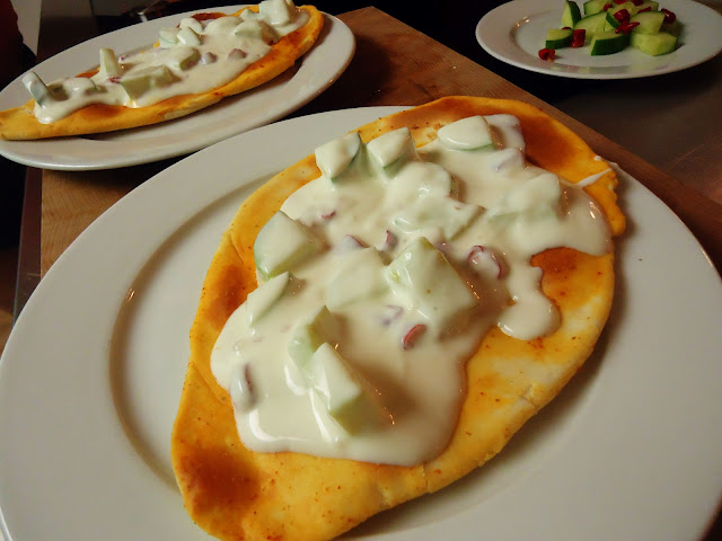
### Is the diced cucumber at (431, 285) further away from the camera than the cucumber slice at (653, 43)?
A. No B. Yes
A.

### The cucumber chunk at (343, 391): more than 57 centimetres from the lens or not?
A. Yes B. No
B.

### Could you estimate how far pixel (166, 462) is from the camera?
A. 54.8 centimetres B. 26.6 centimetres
B.

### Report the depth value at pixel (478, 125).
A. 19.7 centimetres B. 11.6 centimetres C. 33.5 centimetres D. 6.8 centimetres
C.

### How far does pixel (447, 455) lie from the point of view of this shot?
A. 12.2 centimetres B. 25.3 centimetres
B.

